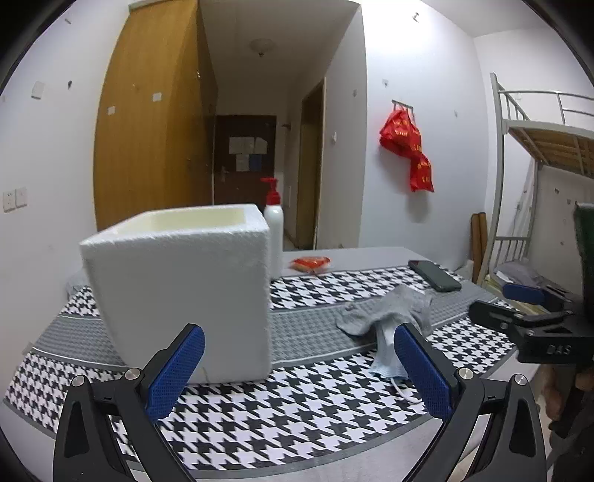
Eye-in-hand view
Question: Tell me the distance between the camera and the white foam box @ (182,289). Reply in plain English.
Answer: Close to 0.5 ft.

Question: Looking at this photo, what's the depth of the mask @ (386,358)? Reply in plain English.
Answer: Roughly 0.8 ft.

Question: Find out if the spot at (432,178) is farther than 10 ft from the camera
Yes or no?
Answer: No

